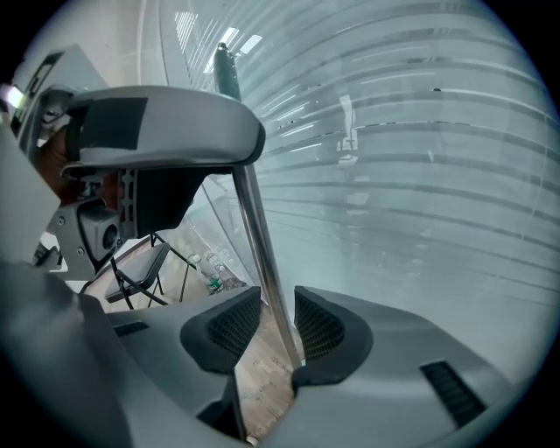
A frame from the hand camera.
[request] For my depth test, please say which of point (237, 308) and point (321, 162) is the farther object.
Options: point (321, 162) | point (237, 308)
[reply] point (321, 162)
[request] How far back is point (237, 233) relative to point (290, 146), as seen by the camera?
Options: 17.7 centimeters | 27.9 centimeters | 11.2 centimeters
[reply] 27.9 centimeters
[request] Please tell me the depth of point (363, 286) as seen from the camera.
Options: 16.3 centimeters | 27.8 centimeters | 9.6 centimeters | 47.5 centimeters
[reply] 16.3 centimeters
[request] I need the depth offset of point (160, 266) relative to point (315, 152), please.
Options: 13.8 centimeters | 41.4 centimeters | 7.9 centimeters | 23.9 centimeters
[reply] 41.4 centimeters
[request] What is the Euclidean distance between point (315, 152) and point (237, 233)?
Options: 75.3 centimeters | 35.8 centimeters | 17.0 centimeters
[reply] 35.8 centimeters
